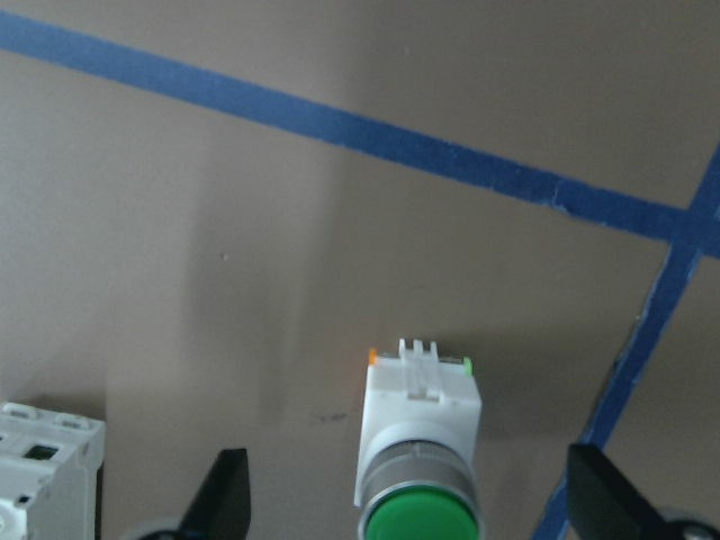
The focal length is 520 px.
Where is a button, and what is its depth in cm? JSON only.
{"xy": [419, 444], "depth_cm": 12.2}
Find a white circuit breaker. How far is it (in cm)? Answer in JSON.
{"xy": [45, 473], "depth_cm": 14.8}
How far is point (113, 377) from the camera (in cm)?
17.2
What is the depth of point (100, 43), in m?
0.142
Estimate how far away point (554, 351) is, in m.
0.163
